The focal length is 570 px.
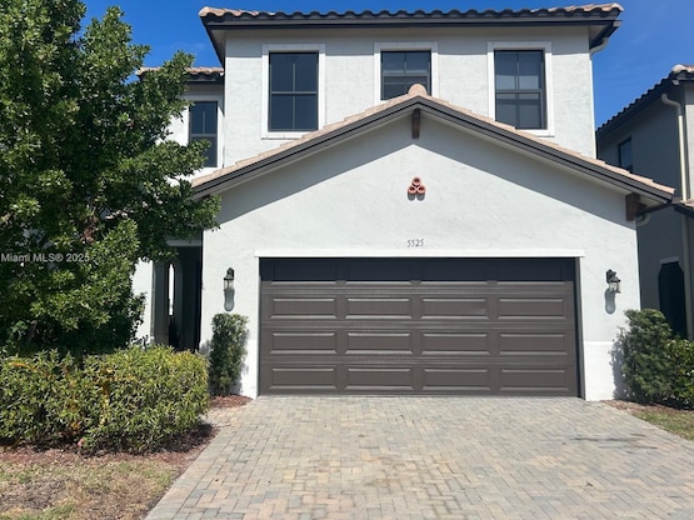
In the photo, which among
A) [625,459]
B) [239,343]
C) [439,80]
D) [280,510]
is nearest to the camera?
[280,510]

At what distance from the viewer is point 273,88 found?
1328 cm

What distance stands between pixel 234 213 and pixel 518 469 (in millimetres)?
6540

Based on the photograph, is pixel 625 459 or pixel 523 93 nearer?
pixel 625 459

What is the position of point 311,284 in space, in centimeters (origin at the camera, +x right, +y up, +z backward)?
(-65, -45, -1059)

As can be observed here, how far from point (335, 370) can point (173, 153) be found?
486 centimetres

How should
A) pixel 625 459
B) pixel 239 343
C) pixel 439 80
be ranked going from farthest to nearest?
1. pixel 439 80
2. pixel 239 343
3. pixel 625 459

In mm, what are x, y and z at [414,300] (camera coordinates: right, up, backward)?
(1237, -747, -10575)

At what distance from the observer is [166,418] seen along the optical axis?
6.81m

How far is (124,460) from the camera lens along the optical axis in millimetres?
6537

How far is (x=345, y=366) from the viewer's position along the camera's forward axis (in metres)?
10.4

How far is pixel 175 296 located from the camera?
16021mm

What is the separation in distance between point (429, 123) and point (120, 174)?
5737 mm

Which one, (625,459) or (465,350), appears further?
(465,350)

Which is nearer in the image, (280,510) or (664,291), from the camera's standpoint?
(280,510)

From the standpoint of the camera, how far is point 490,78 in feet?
43.6

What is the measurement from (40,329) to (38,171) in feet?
7.50

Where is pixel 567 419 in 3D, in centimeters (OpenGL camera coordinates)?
(336, -244, -886)

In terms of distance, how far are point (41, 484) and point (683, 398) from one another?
9.48 meters

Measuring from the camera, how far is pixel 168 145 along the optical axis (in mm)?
7909

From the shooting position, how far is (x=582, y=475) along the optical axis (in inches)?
246

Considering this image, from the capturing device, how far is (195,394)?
23.7 feet

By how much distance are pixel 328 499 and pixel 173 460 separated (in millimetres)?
2186
